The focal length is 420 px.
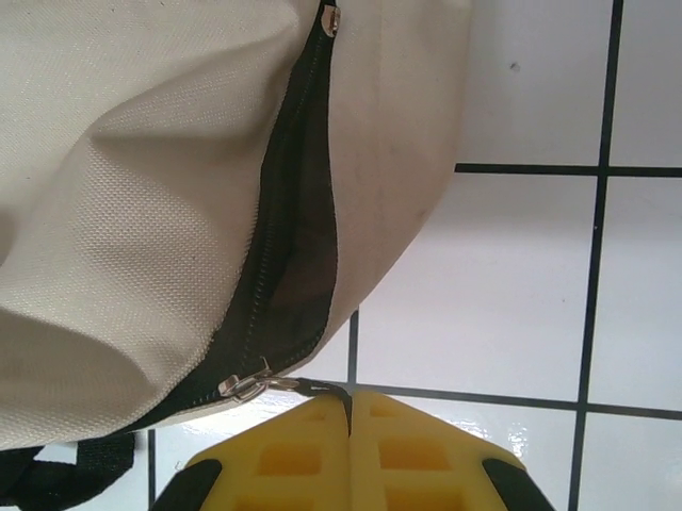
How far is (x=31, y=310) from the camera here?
95mm

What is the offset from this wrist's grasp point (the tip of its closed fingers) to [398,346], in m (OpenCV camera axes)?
(0.024, 0.004, 0.095)

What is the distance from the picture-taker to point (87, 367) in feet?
0.294

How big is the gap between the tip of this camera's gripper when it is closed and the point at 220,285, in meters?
0.042

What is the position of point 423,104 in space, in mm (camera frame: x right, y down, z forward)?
(31, -58, 157)

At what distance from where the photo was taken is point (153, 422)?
89 mm

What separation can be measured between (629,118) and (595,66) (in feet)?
0.082

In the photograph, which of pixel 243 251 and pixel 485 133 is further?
pixel 485 133

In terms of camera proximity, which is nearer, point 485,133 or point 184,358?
point 184,358

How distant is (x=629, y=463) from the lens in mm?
178

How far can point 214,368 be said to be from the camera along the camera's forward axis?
9.3 centimetres

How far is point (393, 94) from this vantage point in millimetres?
152

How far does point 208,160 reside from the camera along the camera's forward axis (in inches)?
4.47

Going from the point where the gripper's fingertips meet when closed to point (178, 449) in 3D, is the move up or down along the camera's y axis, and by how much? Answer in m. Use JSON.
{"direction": "down", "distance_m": 0.059}

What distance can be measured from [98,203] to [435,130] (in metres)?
0.118

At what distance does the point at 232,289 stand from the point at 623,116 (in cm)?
16.8

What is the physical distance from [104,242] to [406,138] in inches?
4.17

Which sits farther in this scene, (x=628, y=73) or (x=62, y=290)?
(x=628, y=73)

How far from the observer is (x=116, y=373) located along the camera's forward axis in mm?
89

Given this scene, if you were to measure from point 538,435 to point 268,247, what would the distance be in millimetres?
152

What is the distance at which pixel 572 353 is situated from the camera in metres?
0.178

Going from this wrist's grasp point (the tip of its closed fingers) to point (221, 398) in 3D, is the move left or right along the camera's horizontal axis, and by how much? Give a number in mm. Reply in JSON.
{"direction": "left", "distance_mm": 28}

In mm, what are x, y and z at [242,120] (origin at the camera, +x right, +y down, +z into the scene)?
(-29, -41, 122)

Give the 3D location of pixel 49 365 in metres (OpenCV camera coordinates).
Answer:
(-0.063, 0.023, 0.090)

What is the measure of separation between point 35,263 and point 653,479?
238mm
